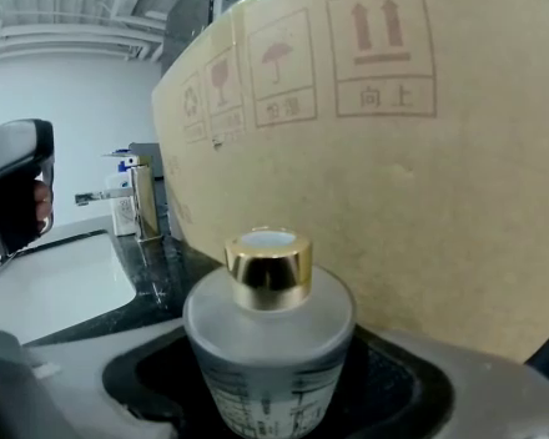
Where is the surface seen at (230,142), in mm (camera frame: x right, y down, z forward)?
(-39, -67, 156)

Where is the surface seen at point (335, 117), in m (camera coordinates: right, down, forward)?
(0.033, -0.056, 0.094)

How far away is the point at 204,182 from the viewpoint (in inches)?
8.44

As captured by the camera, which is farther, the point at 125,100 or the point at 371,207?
the point at 125,100

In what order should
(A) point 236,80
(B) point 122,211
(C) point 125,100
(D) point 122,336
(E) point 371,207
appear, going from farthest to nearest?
1. (C) point 125,100
2. (B) point 122,211
3. (A) point 236,80
4. (E) point 371,207
5. (D) point 122,336

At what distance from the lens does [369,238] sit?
0.359ft

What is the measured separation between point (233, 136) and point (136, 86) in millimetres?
2733

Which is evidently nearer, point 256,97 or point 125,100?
point 256,97

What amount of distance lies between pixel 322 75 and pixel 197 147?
6.19 inches

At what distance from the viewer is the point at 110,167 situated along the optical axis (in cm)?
166.4

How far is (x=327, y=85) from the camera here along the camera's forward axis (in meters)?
0.088

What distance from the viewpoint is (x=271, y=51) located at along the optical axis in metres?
0.098

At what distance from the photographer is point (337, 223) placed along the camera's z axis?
12.0 centimetres

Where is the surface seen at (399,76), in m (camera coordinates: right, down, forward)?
(0.058, -0.067, 0.066)

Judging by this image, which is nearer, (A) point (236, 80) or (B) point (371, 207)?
(B) point (371, 207)

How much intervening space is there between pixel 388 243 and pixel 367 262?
0.021 meters

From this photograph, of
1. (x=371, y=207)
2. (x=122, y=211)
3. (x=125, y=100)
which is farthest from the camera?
(x=125, y=100)

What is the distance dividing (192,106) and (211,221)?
0.139 metres

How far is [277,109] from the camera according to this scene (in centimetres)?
11.3

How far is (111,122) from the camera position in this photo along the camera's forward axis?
1.586 meters

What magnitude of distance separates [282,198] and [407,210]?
85mm

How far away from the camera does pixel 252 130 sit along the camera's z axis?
13.5 centimetres

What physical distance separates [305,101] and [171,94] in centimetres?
20.5
